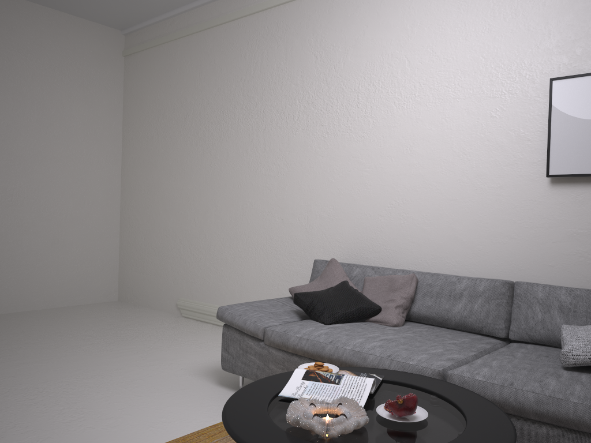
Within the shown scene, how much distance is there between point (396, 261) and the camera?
12.1ft

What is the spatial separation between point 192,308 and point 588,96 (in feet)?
12.9

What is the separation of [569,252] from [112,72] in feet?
17.3

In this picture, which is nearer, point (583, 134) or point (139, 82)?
point (583, 134)

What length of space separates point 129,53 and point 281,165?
112 inches

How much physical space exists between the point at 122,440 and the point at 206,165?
122 inches

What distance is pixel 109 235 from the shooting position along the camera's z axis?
19.8 feet

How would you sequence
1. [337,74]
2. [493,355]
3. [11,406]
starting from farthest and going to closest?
[337,74], [11,406], [493,355]

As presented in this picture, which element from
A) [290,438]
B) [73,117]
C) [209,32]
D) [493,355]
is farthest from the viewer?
[73,117]

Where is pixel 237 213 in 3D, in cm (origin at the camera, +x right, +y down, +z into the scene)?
(-73, -8, 479)

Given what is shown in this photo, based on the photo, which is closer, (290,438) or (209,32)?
(290,438)

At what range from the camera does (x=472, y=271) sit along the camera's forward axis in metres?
3.33

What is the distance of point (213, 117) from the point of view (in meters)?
5.03

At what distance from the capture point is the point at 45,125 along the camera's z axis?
17.8 ft

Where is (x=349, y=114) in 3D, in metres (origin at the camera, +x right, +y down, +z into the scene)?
(0.26, -0.84, 3.97)

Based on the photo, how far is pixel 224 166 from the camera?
16.1 feet

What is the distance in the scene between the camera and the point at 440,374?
7.33 ft

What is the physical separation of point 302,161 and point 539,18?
2.02 m

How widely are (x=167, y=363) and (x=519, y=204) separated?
2.63 metres

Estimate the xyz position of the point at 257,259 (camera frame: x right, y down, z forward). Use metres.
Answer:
(-0.53, 0.34, 4.61)

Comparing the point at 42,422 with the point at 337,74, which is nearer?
the point at 42,422

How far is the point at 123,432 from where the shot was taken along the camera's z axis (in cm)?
251

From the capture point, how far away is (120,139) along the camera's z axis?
6.10 metres
